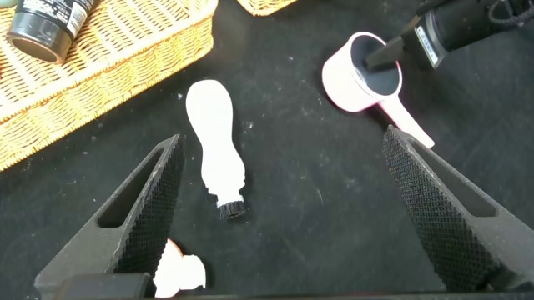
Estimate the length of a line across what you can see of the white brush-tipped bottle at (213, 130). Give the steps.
Real size ≈ 14.7 cm
Edges: (203, 80), (231, 216)
Size in pixels = √((231 - 203)² + (216 - 80)²) = 139 px
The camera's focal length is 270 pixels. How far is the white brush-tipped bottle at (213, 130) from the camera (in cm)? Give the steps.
Distance from the camera = focal length · real size / size in pixels = 270 · 14.7 / 139 = 28.6 cm
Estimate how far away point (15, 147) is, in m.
0.246
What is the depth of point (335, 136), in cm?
33.8
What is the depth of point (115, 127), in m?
0.292
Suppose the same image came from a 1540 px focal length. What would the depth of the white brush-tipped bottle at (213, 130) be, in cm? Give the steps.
Distance from the camera = focal length · real size / size in pixels = 1540 · 14.7 / 139 = 162.9 cm
